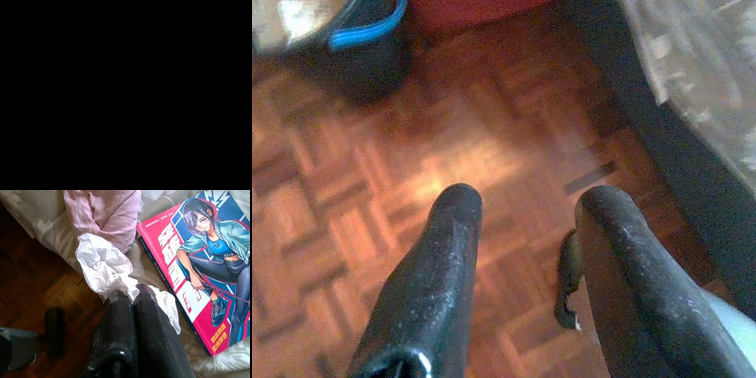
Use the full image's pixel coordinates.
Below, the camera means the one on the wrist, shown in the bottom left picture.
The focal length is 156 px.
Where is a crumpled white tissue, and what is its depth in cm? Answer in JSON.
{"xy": [102, 266], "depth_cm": 10.1}
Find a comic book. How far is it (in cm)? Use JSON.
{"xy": [195, 264], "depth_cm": 20.6}
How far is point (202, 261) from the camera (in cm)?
20.7
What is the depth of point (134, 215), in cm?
18.4
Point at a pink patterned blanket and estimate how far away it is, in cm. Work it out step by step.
Pixel: (107, 213)
Opposite edges: (70, 221), (137, 221)
Span in pixels = 137 - 70 = 67 px
Actual span ≈ 8.9 cm
Distance from the camera = focal length × actual span / span in pixels = 156 × 8.9 / 67 = 20.7 cm
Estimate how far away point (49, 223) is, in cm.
24.0
